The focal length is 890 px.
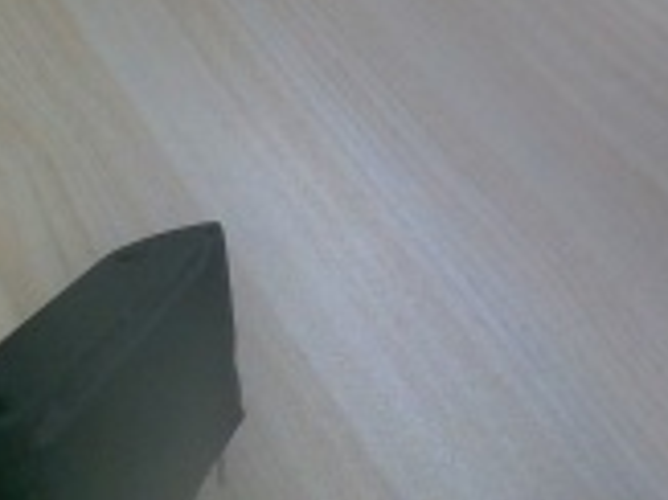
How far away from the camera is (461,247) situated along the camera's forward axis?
180mm

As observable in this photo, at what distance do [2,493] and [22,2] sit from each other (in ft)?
0.590

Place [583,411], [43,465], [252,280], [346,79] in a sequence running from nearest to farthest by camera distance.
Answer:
[43,465] → [583,411] → [252,280] → [346,79]

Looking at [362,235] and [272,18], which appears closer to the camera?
[362,235]

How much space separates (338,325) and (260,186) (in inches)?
1.45

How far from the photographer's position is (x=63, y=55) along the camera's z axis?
217mm

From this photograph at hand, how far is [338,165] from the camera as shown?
0.633ft

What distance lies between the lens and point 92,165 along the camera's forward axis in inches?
7.88

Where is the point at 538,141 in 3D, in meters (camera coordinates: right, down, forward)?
(0.045, -0.024, 0.190)

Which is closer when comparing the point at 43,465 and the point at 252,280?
the point at 43,465

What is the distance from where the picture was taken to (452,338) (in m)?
0.170

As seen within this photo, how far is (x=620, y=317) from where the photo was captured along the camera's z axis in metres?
0.168

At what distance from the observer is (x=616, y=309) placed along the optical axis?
168mm

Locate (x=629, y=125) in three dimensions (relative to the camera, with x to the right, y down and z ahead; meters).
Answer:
(0.065, -0.028, 0.189)

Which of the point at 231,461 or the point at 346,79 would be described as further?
the point at 346,79

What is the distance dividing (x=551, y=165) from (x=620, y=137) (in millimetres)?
18

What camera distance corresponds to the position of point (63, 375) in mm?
76

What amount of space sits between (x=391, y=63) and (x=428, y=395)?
8.1 centimetres

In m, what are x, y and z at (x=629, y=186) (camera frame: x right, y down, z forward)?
(0.063, -0.013, 0.182)

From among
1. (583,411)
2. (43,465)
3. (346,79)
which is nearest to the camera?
(43,465)

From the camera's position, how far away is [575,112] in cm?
19.3

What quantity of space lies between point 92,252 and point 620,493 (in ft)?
0.368
